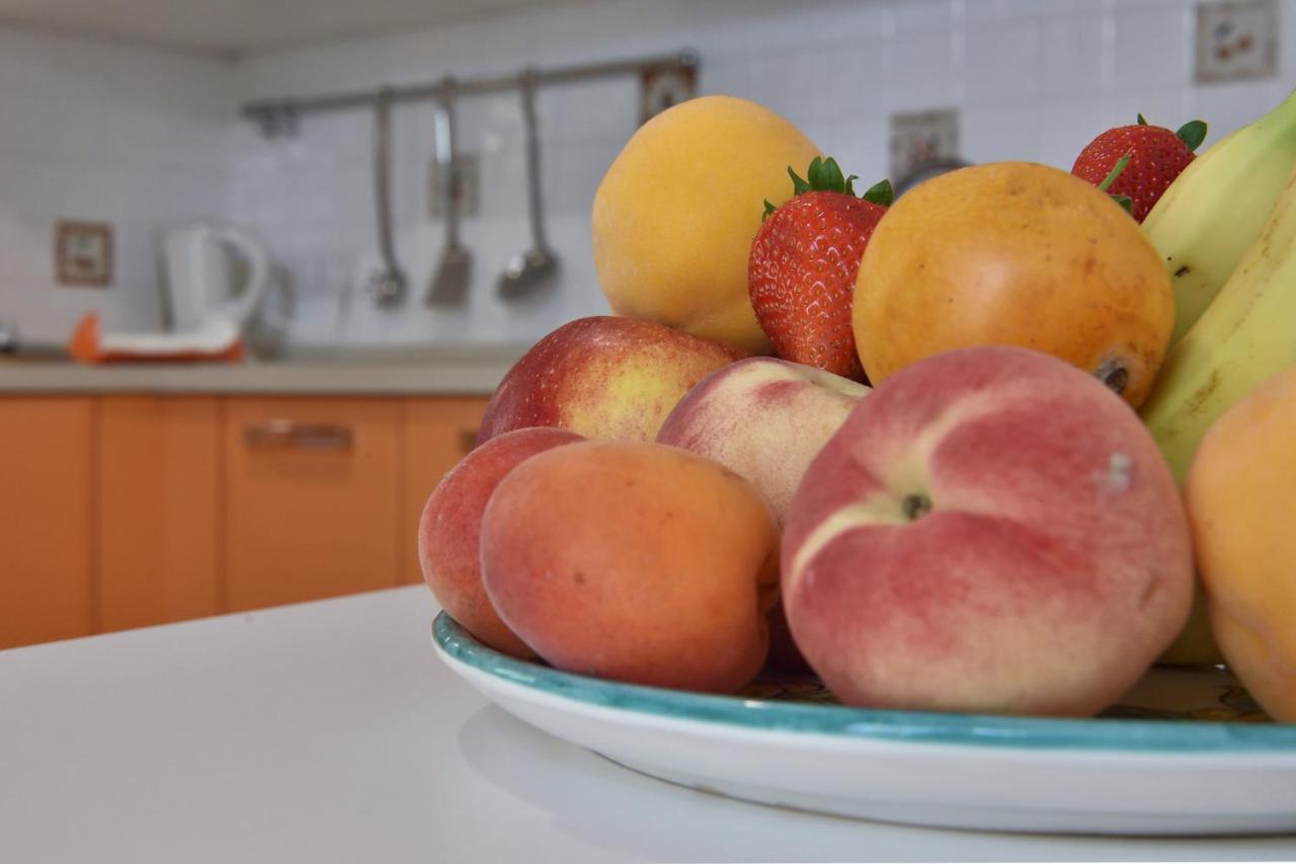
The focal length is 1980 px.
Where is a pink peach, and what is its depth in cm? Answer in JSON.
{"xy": [463, 532], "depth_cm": 38.5}
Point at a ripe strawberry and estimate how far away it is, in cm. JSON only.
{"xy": [814, 266], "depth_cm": 42.5}
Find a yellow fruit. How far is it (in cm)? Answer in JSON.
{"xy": [1014, 277], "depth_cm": 35.6}
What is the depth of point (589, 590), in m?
0.337
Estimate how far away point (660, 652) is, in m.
0.337
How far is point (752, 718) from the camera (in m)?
0.309
